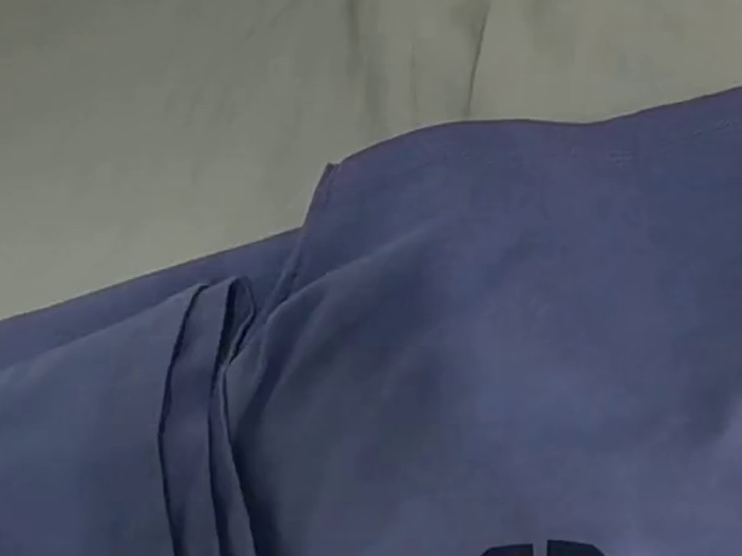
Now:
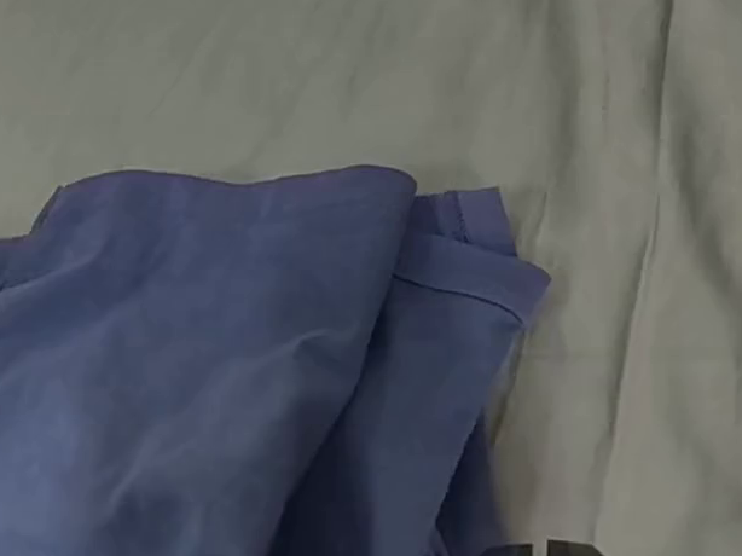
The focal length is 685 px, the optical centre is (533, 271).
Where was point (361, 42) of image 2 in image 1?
[205, 130]
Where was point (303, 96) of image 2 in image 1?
[156, 188]
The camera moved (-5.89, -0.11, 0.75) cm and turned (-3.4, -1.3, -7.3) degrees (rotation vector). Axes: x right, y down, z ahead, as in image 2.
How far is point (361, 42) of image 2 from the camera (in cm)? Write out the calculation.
Match in image 1: (205, 130)
Lens distortion: too large to triangulate
Depth: about 27.5 cm
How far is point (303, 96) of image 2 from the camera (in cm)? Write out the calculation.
Match in image 1: (156, 188)
Lens distortion: too large to triangulate
Depth: about 26.4 cm
